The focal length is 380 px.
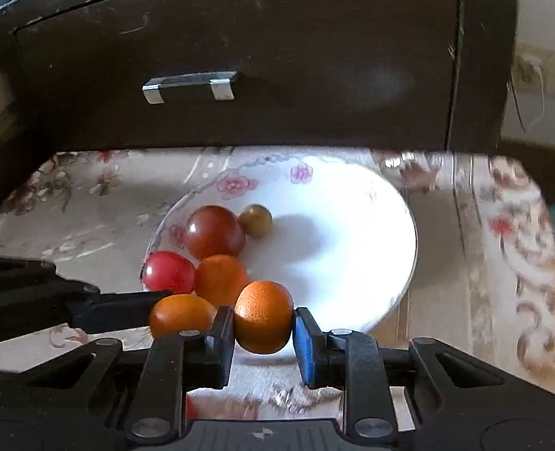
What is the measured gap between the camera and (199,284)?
0.765 ft

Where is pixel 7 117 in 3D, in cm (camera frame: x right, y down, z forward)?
(-37.5, -15.1, 41.5)

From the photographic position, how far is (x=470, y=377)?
2.84 inches

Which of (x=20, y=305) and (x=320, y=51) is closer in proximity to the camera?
(x=20, y=305)

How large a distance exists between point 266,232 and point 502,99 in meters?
0.222

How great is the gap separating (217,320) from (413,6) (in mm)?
253

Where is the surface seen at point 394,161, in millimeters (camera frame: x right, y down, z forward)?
(102, -55, 316)

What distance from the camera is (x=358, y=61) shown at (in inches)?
10.93

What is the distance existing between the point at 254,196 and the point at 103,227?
151mm

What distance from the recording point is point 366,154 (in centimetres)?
32.5

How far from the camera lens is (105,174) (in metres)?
0.390

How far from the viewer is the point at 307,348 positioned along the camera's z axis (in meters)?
0.106

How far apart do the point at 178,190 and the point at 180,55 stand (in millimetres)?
128

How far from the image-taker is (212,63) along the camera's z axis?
31.0cm

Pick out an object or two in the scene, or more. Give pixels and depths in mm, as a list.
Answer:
- bright red tomato [168, 271]: 220 mm
- orange fruit [220, 278]: 233 mm
- dark red tomato [213, 232]: 252 mm
- small brown fruit [256, 220]: 277 mm
- metal handle [189, 84]: 311 mm
- floral-clothed table [514, 252]: 242 mm

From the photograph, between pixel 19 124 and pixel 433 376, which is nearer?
pixel 433 376

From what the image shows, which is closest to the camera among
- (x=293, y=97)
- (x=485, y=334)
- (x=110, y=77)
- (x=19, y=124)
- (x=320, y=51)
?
(x=485, y=334)

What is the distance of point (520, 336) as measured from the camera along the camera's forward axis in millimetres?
196
